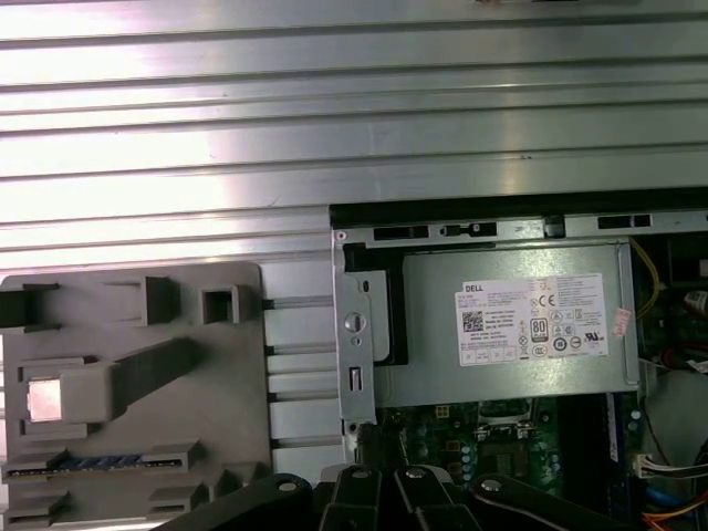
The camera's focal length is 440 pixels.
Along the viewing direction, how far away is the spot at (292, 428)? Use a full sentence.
The camera is separated from the spot at (292, 428) by 37.5 cm.
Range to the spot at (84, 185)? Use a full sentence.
The camera sees the spot at (84, 185) at a depth of 38.0 cm.
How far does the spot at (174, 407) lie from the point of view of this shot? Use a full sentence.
The distance from the camera to the spot at (174, 407) is 36.8 cm.
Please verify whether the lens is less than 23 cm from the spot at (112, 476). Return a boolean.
False
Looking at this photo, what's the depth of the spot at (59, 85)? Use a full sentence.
Along the camera's viewing axis, the spot at (59, 85) is 38.2 cm out.
